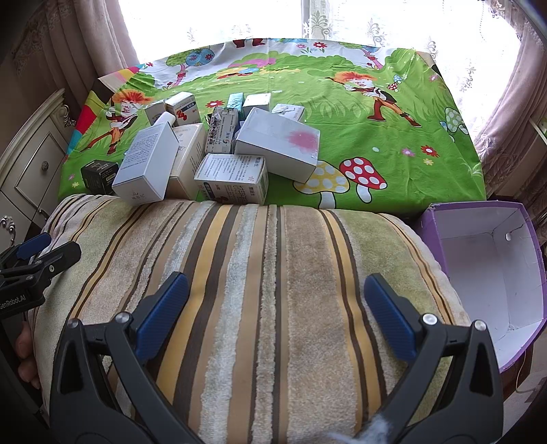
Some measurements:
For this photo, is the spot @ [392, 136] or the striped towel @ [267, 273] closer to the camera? the striped towel
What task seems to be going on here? It looks like someone is using grippers to handle or sort a group of small boxes, though nothing is being held yet.
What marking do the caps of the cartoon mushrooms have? The mushroom caps are covered with pale spots.
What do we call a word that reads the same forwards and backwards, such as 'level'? A word that reads the same both ways is called a palindrome.
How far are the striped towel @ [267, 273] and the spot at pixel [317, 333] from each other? 42 mm
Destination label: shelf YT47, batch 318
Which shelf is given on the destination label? Shelf YT47
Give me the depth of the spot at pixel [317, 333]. 84 mm
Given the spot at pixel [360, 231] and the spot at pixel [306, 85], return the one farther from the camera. the spot at pixel [306, 85]
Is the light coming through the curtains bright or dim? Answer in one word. Bright
